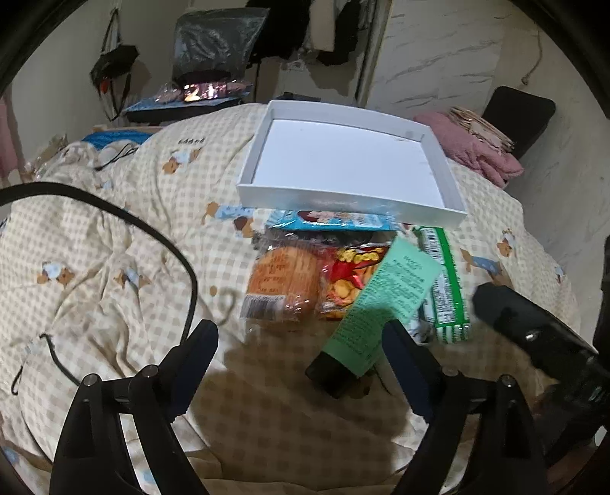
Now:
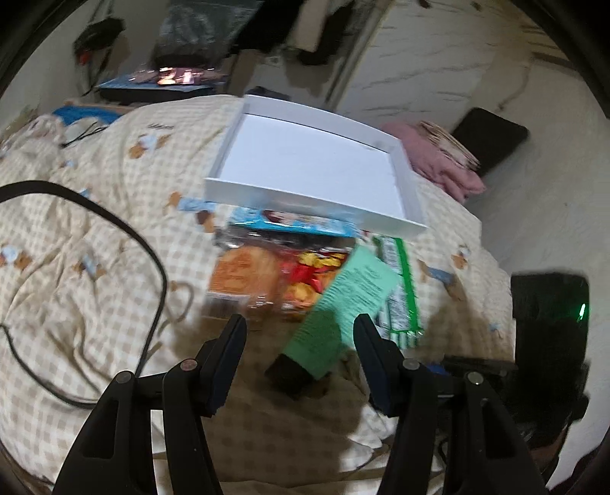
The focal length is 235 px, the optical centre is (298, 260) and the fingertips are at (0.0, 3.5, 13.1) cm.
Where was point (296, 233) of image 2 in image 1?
[334, 231]
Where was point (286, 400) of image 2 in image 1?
[325, 400]
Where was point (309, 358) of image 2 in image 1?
[349, 356]
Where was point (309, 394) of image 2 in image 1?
[350, 393]
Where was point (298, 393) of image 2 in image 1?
[339, 392]
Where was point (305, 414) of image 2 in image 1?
[345, 414]
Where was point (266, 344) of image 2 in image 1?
[306, 343]
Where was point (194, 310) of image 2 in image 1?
[236, 313]
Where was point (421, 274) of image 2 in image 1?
[465, 263]
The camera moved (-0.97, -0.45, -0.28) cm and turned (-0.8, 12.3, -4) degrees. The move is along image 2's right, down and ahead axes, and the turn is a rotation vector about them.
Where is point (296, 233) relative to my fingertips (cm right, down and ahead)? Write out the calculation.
Match in image 1: (334, 231)
Lens distortion: too large to triangulate
Depth: about 23.3 cm
Right of the camera = (x - centre x) * depth / focal length = (296 - 298) * 23.3 / 235 = -0.2 cm
Down from the camera = (y - centre y) * depth / focal length = (233 - 260) * 23.3 / 235 = -2.7 cm
From the fingertips = (right, down, depth) - fingertips = (-0.2, -2.7, 23.3) - (0.0, 3.5, 13.1) = (-0.2, -6.2, 10.2) cm
Between the fingers? no
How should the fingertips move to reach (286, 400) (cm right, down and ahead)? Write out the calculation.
Match in image 1: (325, 400)
Lens distortion: too large to triangulate
Depth: about 14.2 cm
Right of the camera: about -0.9 cm
Down from the camera: about 9.7 cm
From the fingertips = (right, down, depth) - fingertips = (-0.9, 9.7, 14.2) - (0.0, 3.5, 13.1) = (-0.9, 6.2, 1.1) cm
Between the fingers? no
